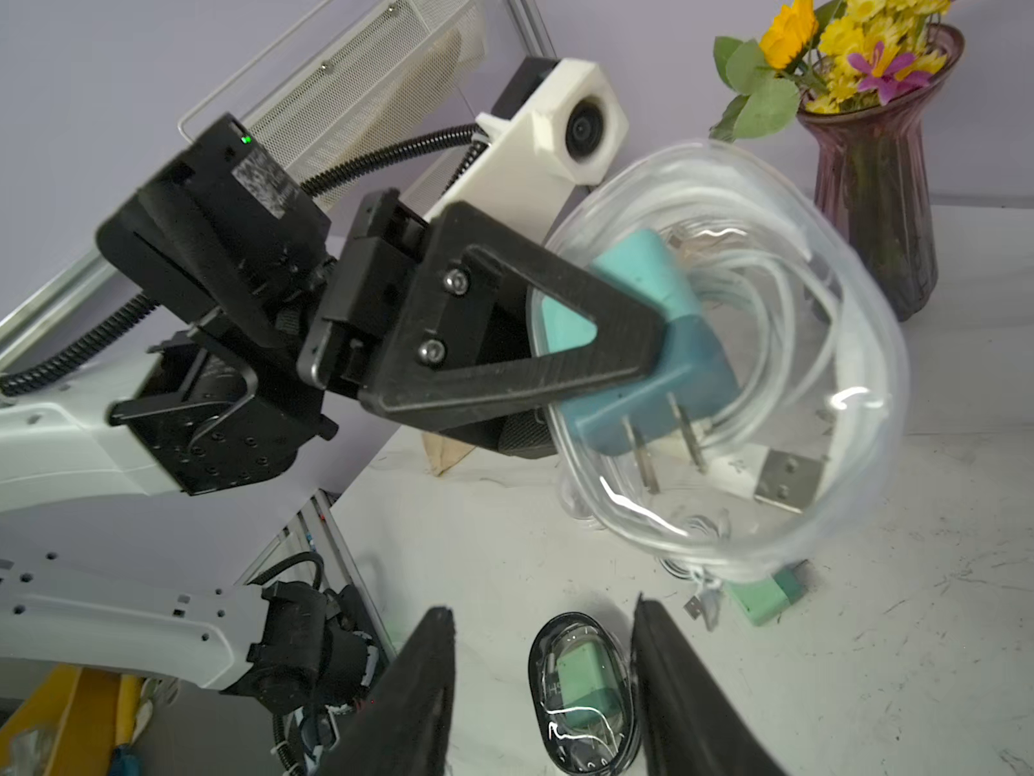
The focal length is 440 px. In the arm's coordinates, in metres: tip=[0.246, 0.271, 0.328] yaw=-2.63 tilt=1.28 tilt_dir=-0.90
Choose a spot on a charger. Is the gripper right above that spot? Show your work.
Charger: pixel (634, 413)
Spot straight below the gripper: (752, 773)
Error right in the picture ≈ 0.030 m (measured parallel to the ground, though from here the point appears left of the landing spot)
Error up in the picture ≈ 0.038 m
Picture right, in the arm's axes = (cos(yaw), sin(yaw)) = (cos(-2.63), sin(-2.63)) = (-0.872, -0.490)
Picture up, in the arm's axes = (-sin(yaw), cos(yaw)) = (0.490, -0.872)
Move = error right × picture right + error up × picture up = 0.030 × (-0.872, -0.490) + 0.038 × (0.490, -0.872) = (-0.008, -0.048) m
Target = tip + move = (0.246, 0.271) + (-0.008, -0.048) = (0.238, 0.223) m
Distance to move = √((-0.008)² + (-0.048)²) = 0.049 m
Lined up (within 0.02 m)? 0.049 ≥ 0.02, so no
